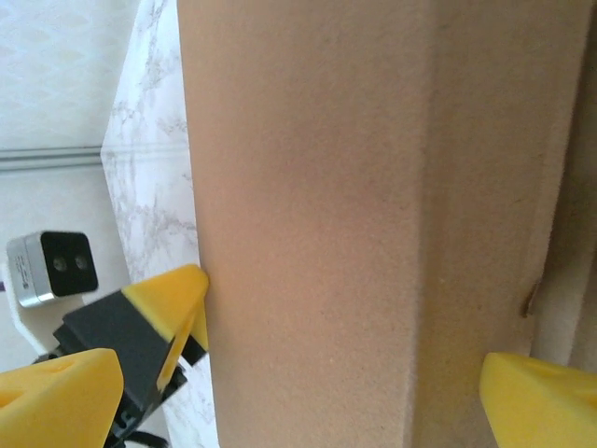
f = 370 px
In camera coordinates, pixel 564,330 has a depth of 11.0cm.
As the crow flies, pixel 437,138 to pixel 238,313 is 12.4cm.
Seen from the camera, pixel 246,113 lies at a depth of 12.4cm.
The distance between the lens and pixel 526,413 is 7.6cm.
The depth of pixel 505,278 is 8.8cm.
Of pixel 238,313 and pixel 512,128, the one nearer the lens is pixel 512,128.
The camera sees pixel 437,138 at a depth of 6.8cm.
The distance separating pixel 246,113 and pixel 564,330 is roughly 12.1cm.
